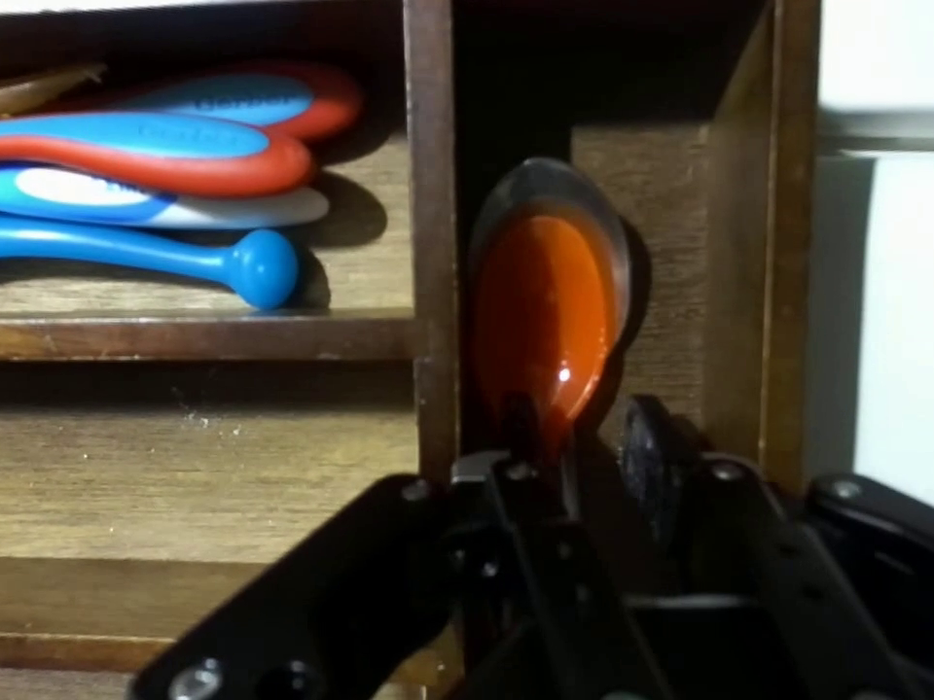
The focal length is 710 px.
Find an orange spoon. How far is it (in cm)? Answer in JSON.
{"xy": [548, 254], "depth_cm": 17.7}
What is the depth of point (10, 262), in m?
0.192
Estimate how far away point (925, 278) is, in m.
0.185
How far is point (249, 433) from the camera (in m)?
0.195
